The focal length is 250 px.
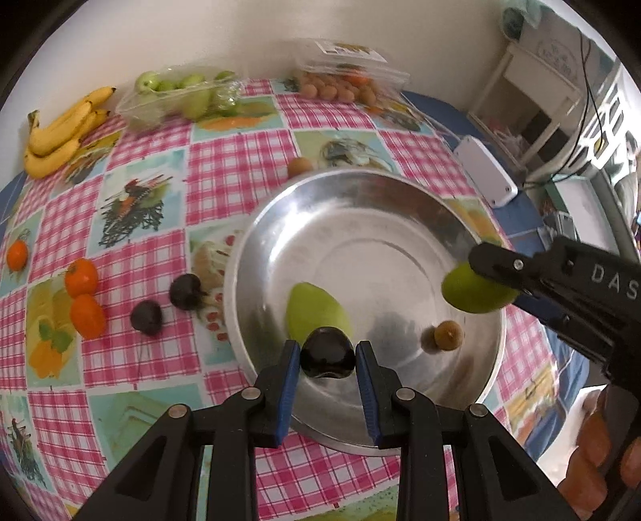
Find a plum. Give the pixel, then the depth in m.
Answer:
(327, 357), 0.117 m

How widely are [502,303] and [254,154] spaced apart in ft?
0.877

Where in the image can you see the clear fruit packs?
(344,76)

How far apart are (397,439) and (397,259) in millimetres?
176

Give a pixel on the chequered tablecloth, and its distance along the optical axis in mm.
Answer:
[240, 192], 216 mm

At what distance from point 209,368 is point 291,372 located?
0.096 m

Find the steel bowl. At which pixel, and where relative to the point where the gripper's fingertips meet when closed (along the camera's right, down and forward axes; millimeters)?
(256, 256), offset (-49, -53, 43)

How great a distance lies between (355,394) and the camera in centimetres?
16.9

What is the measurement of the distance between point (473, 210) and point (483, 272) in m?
0.215

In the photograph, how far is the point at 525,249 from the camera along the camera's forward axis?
0.923 ft

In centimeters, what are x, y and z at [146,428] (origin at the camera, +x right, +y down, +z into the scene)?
(-13.4, 11.0, 12.4)

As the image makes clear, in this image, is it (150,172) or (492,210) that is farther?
(492,210)

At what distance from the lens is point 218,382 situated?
0.504 feet

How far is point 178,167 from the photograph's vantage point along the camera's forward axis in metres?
0.215

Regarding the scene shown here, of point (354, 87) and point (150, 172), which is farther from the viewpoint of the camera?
point (354, 87)

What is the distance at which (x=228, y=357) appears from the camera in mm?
162

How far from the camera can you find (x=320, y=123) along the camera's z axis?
27.6 centimetres

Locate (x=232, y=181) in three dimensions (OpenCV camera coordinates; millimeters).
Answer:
(-92, -101, 220)

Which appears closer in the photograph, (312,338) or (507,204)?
(312,338)

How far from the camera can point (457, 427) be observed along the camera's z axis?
0.066m

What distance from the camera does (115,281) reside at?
16.0 centimetres
